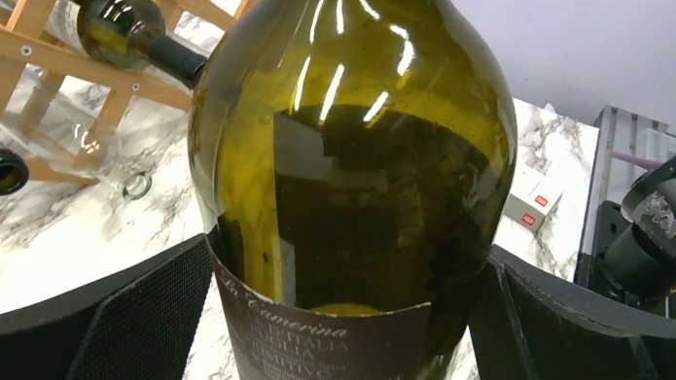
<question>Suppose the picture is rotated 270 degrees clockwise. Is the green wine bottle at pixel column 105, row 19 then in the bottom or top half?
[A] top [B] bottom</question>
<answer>[B] bottom</answer>
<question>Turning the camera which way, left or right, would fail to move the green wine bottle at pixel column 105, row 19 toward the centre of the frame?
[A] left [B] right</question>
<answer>[B] right</answer>
